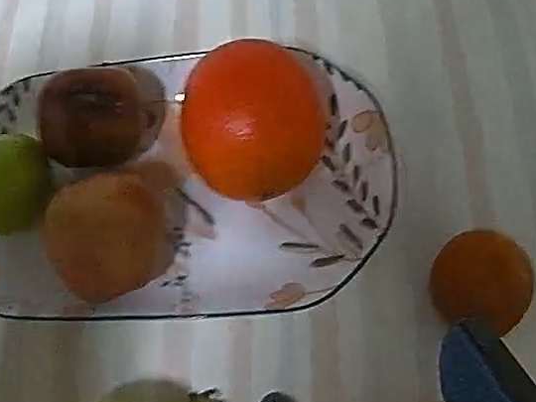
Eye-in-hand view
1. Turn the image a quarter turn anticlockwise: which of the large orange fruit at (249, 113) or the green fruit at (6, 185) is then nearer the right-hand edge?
the green fruit
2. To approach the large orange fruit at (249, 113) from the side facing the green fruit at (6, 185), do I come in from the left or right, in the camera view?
left
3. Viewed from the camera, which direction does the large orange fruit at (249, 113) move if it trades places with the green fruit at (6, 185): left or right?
left
